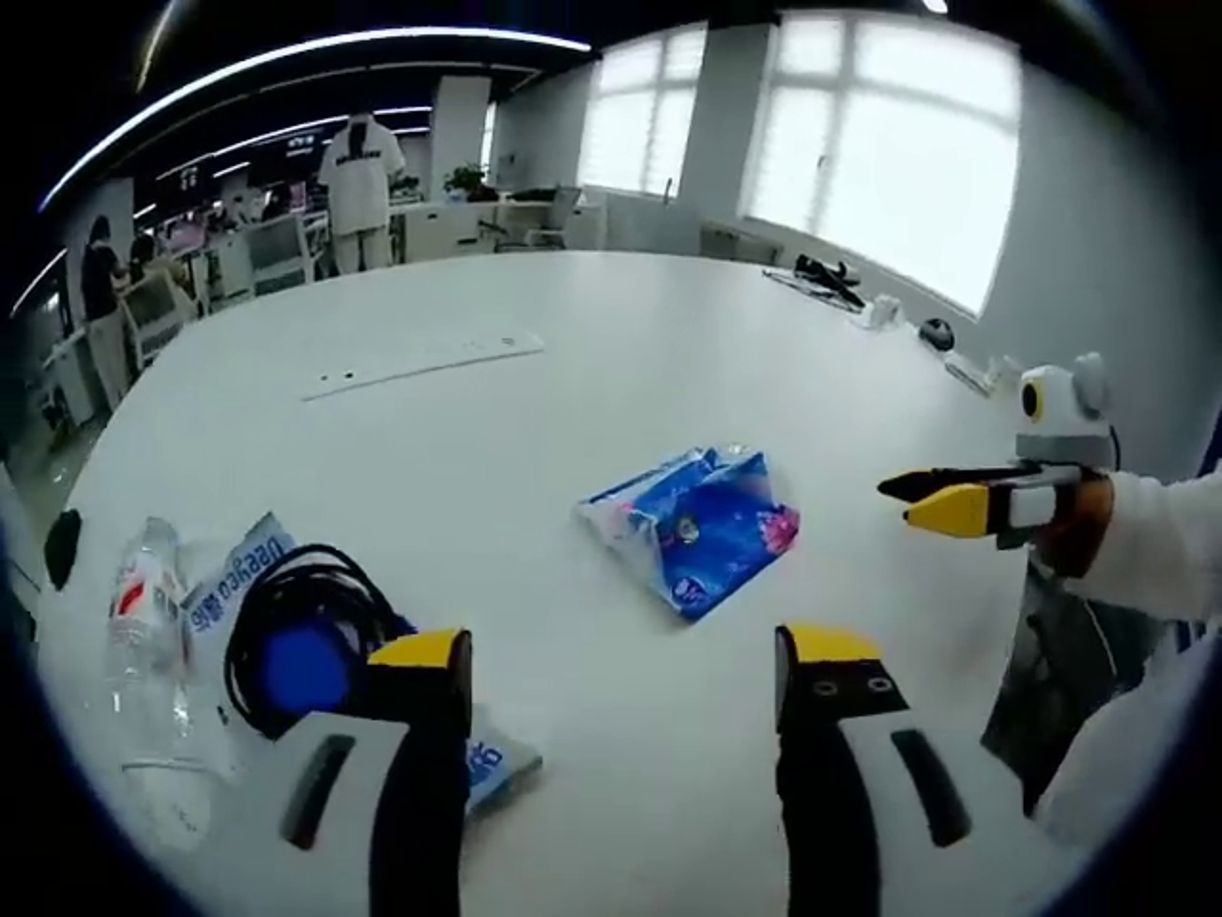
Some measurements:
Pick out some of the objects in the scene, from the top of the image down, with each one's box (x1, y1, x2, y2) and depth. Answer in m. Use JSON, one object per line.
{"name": "green potted plant", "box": [443, 164, 485, 201], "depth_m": 2.665}
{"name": "office chair", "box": [495, 187, 580, 252], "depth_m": 2.682}
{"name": "black computer mouse", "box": [918, 319, 955, 352], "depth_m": 1.071}
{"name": "white flat strip", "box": [300, 329, 544, 401], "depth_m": 0.423}
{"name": "blue white tissue pack", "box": [577, 445, 800, 621], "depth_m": 0.257}

